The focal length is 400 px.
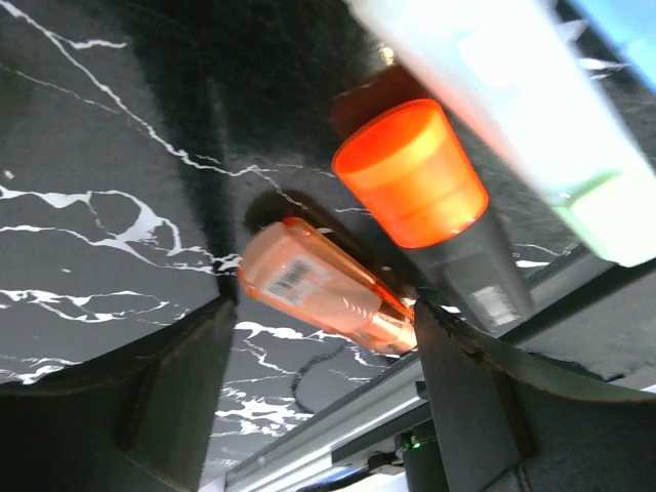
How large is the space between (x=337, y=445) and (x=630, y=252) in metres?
0.265

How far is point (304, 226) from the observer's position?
118mm

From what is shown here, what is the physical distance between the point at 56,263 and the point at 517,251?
0.153 metres

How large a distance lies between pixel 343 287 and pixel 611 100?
8.5cm

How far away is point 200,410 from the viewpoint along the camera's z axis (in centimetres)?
10.7

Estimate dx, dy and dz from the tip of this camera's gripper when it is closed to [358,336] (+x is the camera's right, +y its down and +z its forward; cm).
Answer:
(1.2, 1.2, -0.8)

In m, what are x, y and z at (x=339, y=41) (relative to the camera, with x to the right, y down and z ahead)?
(0.002, -0.042, 0.081)

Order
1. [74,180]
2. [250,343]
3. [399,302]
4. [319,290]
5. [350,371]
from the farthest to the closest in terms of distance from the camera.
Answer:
[350,371] > [250,343] > [399,302] > [319,290] > [74,180]

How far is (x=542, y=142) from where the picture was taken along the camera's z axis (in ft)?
0.286

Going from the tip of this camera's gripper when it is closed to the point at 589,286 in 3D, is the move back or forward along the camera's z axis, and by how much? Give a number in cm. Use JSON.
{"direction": "forward", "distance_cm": 2.0}

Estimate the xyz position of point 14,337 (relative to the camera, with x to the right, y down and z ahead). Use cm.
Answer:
(-12.7, 3.5, 15.9)

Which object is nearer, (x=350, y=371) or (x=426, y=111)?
(x=426, y=111)

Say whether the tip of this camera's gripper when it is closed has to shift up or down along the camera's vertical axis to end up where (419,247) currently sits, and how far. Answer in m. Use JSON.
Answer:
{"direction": "up", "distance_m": 0.020}

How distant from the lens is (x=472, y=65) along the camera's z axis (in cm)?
7.4

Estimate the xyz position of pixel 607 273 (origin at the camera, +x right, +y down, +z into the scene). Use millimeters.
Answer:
(116, 10, 165)

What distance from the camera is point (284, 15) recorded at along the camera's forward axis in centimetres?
7.6

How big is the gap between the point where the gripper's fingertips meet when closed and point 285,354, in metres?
0.050

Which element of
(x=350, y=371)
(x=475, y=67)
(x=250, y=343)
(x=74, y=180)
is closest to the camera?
(x=475, y=67)

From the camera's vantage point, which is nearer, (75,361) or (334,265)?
(334,265)

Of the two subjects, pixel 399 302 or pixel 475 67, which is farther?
pixel 399 302

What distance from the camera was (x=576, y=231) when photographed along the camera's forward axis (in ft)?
0.363

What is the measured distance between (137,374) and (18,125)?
65 millimetres

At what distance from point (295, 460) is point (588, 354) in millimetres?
251

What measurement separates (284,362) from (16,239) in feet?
0.387

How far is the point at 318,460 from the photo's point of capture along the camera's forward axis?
13.05 inches

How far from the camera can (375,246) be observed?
13.1cm

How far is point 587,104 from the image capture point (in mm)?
82
